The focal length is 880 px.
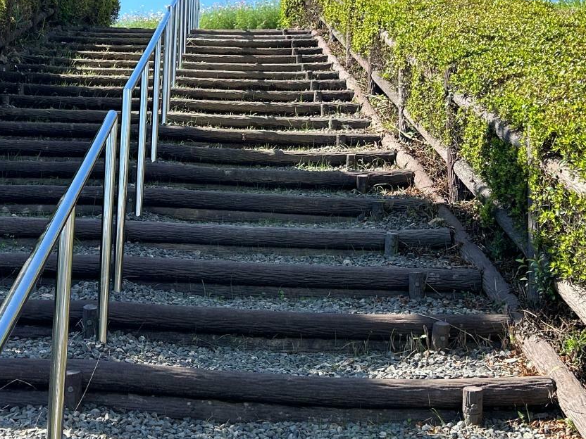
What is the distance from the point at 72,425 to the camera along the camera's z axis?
3.96m

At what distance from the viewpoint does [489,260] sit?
5.71m

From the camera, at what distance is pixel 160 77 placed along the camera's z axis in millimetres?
8401

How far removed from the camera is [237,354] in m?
4.75

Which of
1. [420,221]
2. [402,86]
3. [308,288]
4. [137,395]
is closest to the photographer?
[137,395]

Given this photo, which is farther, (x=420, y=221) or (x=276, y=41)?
(x=276, y=41)

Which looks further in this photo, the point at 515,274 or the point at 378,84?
the point at 378,84

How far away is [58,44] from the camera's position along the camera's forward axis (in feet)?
39.2

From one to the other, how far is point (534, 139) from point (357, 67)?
585 cm

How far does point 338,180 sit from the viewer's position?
7.04 meters

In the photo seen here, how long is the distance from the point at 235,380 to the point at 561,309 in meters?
1.78

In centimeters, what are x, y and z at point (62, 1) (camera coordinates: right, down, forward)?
(-376, -354, 1375)

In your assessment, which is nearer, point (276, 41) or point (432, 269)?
point (432, 269)

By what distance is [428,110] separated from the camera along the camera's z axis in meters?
7.15

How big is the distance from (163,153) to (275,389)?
3609 mm

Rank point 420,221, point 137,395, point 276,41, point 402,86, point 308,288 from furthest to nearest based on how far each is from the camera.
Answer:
point 276,41 → point 402,86 → point 420,221 → point 308,288 → point 137,395

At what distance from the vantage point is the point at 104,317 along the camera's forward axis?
455 cm

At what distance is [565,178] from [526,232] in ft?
2.55

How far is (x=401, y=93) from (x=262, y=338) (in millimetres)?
3794

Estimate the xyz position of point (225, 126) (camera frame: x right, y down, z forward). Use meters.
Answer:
(-0.66, -0.91, 8.50)

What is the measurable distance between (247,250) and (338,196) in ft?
3.54

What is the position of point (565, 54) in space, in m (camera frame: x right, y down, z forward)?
(1.89, -1.17, 6.31)

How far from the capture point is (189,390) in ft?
13.8
